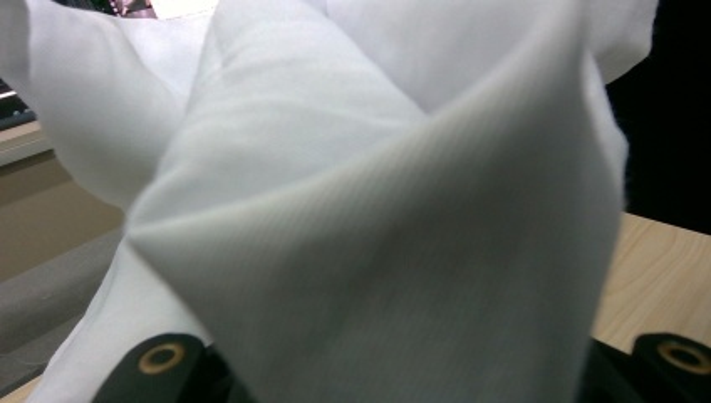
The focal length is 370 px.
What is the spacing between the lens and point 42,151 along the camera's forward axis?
46.55 inches

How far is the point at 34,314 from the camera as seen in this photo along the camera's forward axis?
5.060 ft

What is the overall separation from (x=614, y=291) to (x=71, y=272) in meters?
2.20

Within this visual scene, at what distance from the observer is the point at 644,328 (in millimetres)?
284

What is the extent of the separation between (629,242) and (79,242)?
64.10 inches

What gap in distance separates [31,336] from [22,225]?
0.52 m

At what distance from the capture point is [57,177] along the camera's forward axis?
1.23m

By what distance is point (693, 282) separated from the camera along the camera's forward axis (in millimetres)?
309

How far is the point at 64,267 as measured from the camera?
181.6 centimetres

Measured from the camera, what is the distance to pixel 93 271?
174.7 cm

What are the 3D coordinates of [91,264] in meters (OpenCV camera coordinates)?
(-1.309, 0.310, 1.792)

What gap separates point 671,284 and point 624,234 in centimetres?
7.0

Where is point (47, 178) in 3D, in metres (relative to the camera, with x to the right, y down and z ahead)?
(-1.035, -0.078, 1.216)

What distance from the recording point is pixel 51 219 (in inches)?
49.56

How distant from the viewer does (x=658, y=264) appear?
331 mm

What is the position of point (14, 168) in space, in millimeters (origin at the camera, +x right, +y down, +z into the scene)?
(-1089, -106, 1154)

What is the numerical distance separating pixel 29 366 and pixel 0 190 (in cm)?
64.2
